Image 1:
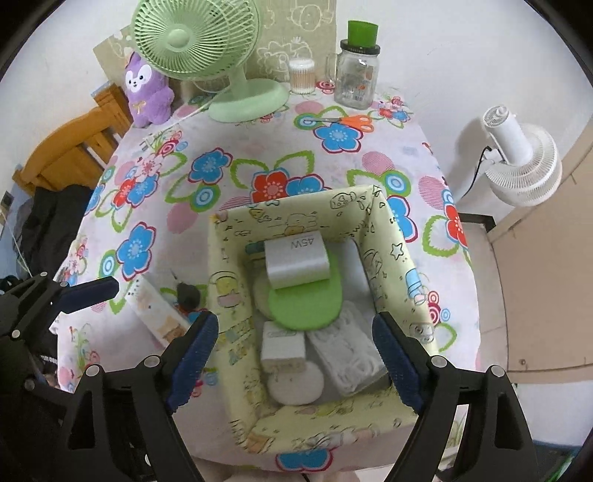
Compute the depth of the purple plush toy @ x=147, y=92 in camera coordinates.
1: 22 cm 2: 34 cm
2

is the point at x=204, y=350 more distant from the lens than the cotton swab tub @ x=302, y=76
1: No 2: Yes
1

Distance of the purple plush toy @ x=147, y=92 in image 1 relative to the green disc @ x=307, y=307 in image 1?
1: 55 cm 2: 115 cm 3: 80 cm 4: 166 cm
1

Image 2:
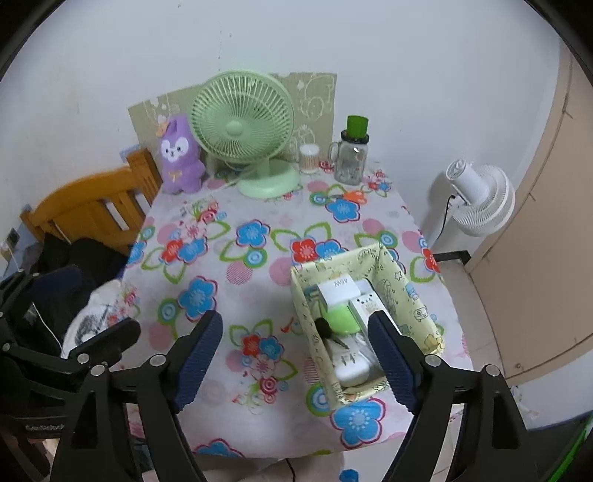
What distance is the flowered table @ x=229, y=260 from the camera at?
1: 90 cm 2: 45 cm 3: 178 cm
2

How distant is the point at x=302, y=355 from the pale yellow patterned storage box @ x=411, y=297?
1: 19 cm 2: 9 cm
1

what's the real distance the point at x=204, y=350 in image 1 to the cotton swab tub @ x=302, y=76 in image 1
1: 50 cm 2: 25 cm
1

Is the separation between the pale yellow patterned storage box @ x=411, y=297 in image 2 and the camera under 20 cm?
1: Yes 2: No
2

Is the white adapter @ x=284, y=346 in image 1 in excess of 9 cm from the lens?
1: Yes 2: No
1

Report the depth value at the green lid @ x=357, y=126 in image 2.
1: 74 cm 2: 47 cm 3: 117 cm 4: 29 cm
2

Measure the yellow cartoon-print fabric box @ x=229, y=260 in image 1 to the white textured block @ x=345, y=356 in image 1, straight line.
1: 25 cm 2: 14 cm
2

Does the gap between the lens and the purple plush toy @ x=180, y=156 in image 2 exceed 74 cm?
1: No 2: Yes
1

